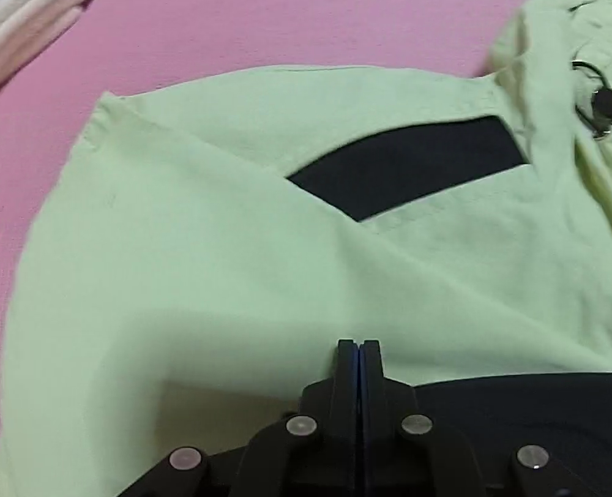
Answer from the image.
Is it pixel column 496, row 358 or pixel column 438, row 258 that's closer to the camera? pixel column 496, row 358
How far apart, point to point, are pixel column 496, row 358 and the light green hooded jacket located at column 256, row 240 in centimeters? 9.5 cm
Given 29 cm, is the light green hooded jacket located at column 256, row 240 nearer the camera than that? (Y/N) Y
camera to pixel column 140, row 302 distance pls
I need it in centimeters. 13.5 cm
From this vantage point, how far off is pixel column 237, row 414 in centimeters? 11.8 cm
